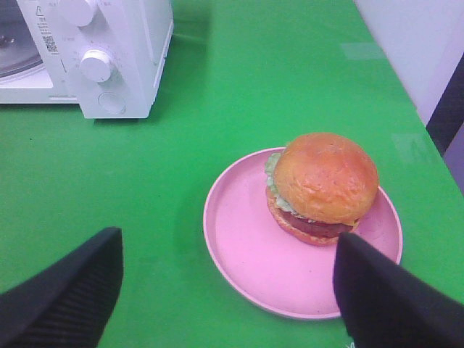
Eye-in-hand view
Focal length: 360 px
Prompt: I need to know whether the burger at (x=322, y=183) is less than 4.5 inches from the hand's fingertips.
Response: no

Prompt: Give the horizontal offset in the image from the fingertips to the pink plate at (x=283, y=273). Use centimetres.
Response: 5.6 centimetres right

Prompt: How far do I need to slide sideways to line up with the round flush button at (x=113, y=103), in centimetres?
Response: 15.5 centimetres left

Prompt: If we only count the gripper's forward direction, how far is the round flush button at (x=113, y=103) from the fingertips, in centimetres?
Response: 39.6 centimetres

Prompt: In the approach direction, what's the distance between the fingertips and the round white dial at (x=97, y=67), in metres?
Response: 0.353 metres

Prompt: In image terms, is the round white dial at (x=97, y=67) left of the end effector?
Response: yes

